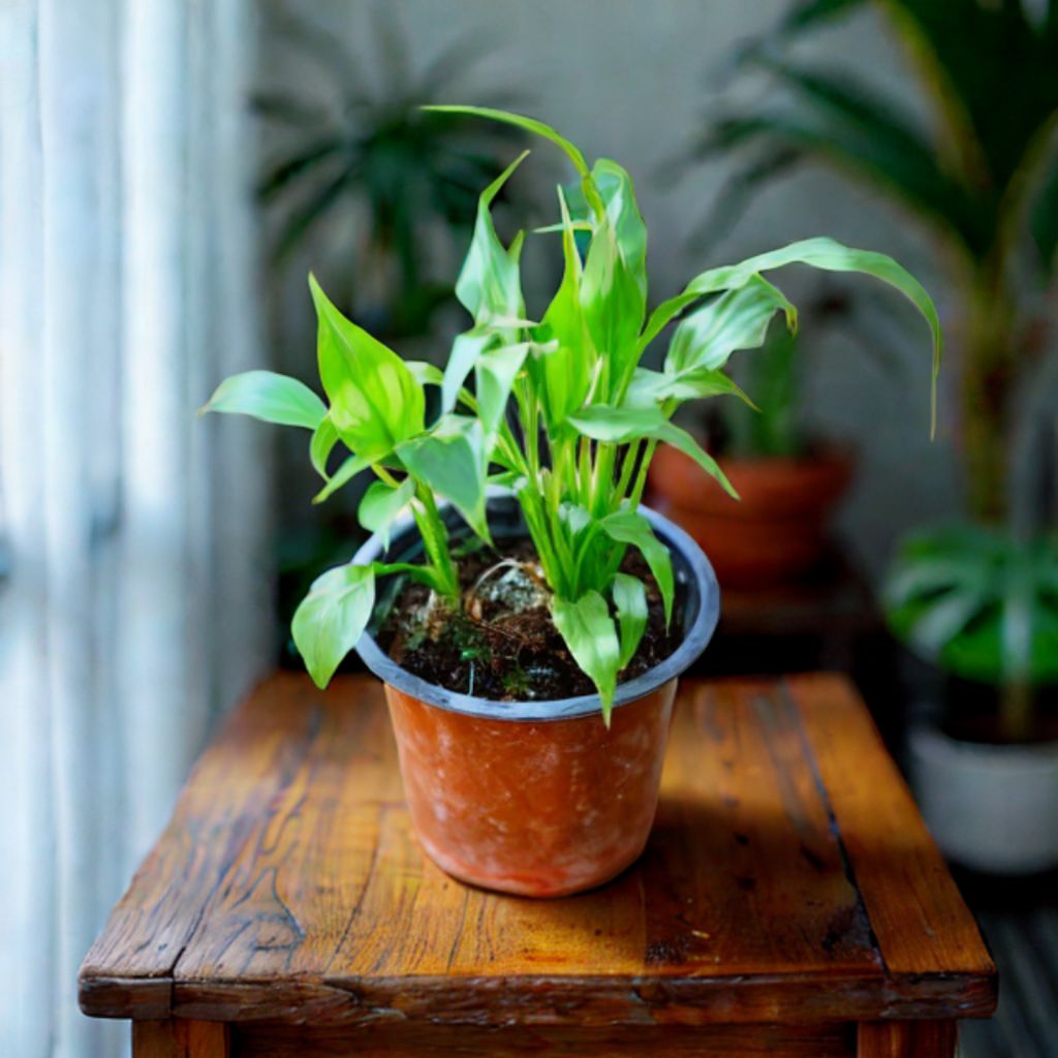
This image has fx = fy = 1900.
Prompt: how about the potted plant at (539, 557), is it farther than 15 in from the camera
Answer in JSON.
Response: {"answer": true}

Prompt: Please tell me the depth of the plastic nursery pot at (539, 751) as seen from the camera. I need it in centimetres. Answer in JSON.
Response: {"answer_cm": 81}

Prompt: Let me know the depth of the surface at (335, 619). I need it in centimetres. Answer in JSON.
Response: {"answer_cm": 78}

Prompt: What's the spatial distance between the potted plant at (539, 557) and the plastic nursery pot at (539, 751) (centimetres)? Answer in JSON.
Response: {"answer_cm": 10}

